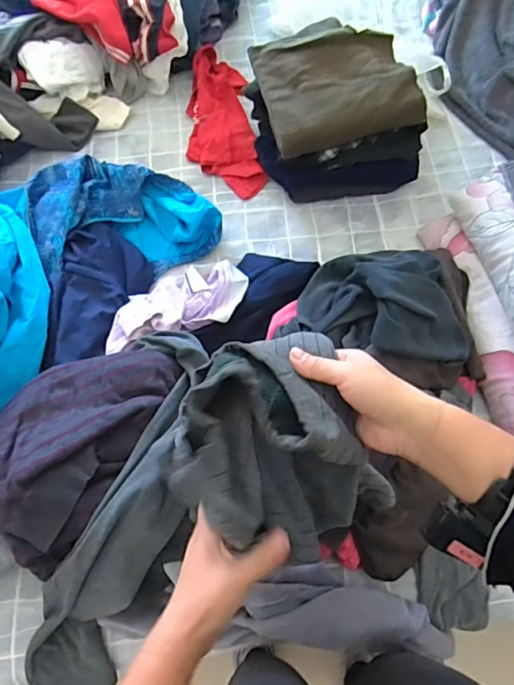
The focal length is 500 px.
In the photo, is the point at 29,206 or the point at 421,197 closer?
the point at 29,206

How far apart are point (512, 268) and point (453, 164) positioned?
407 millimetres

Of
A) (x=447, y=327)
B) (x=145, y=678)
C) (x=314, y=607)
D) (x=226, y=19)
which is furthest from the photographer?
(x=226, y=19)

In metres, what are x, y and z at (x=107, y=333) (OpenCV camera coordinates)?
(-0.259, -0.016, 0.866)

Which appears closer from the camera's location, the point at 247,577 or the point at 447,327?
the point at 247,577

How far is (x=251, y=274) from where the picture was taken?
3.172ft

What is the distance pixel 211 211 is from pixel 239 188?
0.427 feet

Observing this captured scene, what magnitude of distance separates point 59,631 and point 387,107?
1035 mm

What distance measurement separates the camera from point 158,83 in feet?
3.829

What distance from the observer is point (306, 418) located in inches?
14.38

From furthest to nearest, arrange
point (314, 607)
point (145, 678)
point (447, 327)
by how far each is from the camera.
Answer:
point (447, 327) → point (314, 607) → point (145, 678)

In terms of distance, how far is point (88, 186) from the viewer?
3.176 ft

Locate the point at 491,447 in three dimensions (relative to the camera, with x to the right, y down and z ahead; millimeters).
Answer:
(157, 70, 334)

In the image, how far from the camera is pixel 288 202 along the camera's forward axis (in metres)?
1.091

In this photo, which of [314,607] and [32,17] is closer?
[314,607]

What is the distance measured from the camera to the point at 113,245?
0.950 metres

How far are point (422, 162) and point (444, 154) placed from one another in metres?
0.070

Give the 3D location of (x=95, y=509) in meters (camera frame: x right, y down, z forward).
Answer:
(-0.221, 0.229, 0.681)

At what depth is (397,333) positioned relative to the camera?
32.17 inches

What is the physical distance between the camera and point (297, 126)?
0.938 meters

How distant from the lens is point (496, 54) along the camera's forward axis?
1167 mm

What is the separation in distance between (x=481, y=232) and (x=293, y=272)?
35.1cm

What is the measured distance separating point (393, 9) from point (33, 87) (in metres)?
0.938
